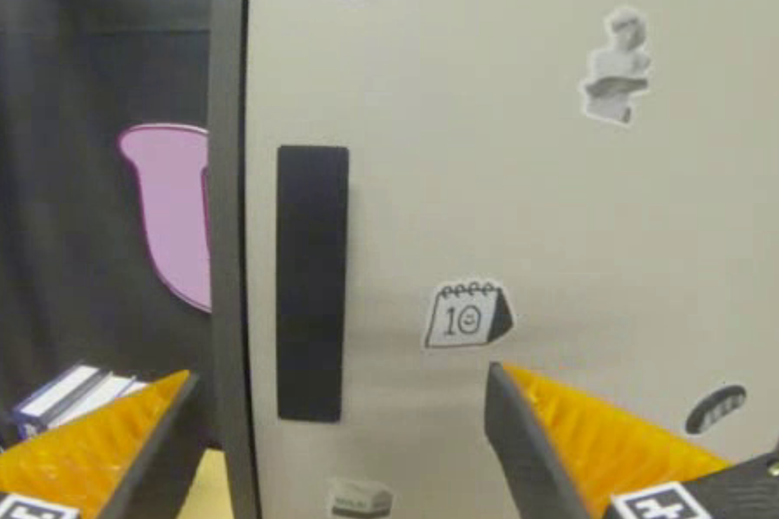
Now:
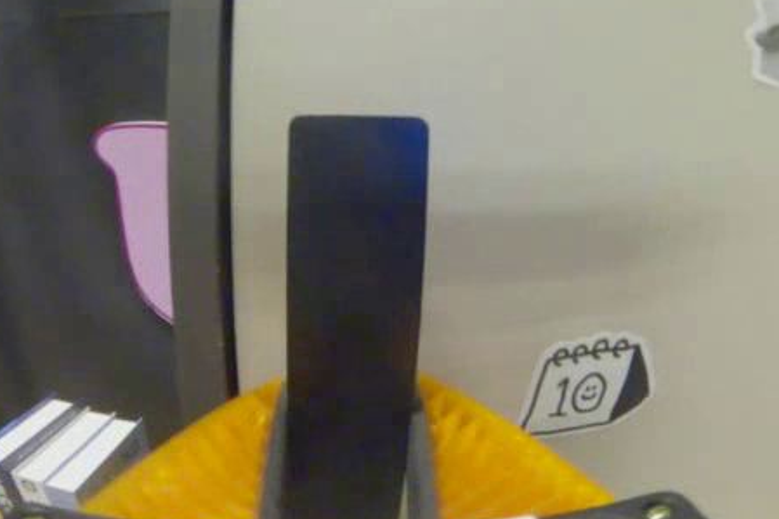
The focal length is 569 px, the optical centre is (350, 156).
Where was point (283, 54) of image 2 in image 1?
[275, 117]
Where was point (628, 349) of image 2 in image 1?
[493, 290]
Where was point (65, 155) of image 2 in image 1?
[91, 153]
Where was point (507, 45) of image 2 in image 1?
[409, 99]
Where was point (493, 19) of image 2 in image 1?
[401, 83]
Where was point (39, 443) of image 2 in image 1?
[60, 410]
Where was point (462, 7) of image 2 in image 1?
[382, 76]
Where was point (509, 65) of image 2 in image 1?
[410, 111]
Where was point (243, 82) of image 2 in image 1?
[252, 121]
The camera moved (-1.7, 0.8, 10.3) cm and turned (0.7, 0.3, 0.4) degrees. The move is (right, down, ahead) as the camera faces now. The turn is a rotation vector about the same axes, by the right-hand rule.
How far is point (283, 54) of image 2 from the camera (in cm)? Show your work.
Match in image 1: (275, 117)
Lens distortion: too large to triangulate
Depth: about 14.8 cm
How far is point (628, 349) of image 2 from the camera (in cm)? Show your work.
Match in image 1: (493, 290)
Lens distortion: too large to triangulate
Depth: about 14.8 cm
